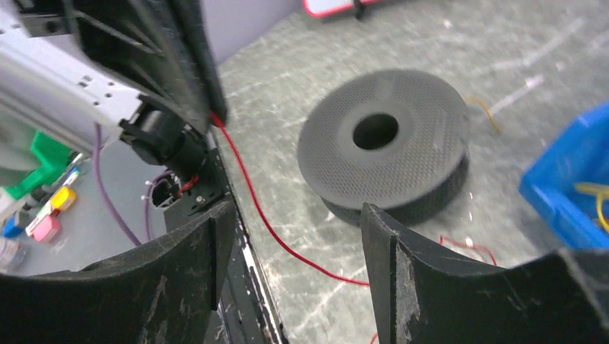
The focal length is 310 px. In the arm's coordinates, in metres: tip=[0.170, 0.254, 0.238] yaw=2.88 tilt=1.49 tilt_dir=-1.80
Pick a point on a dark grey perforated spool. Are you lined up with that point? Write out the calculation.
Dark grey perforated spool: pixel (394, 99)
Where the gripper would land if lowered straight down: (386, 306)
Offset right in the image ≈ 0.053 m
Offset up in the image ≈ 0.216 m
Image right, in the arm's axes = (cos(yaw), sin(yaw)) = (cos(2.88), sin(2.88)) = (-0.966, 0.259)
Image up, in the arm's axes = (-sin(yaw), cos(yaw)) = (-0.259, -0.966)
Move = offset right × image right + offset up × image up = 0.053 × (-0.966, 0.259) + 0.216 × (-0.259, -0.966) = (-0.107, -0.195) m
New position = tip + move = (0.170, 0.254) + (-0.107, -0.195) = (0.063, 0.059) m
Distance to move = √((-0.107)² + (-0.195)²) = 0.222 m
Lined up (within 0.02 m)? 0.222 ≥ 0.02, so no
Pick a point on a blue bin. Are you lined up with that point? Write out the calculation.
Blue bin: pixel (574, 161)
Where the gripper would land if lowered straight down: (386, 306)
Offset right in the image ≈ 0.186 m
Offset up in the image ≈ 0.087 m
Image right, in the arm's axes = (cos(yaw), sin(yaw)) = (cos(2.88), sin(2.88)) = (-0.966, 0.259)
Image up, in the arm's axes = (-sin(yaw), cos(yaw)) = (-0.259, -0.966)
Move = offset right × image right + offset up × image up = 0.186 × (-0.966, 0.259) + 0.087 × (-0.259, -0.966) = (-0.202, -0.036) m
New position = tip + move = (0.170, 0.254) + (-0.202, -0.036) = (-0.032, 0.218) m
Distance to move = √((-0.202)² + (-0.036)²) = 0.205 m
Lined up (within 0.02 m)? 0.205 ≥ 0.02, so no
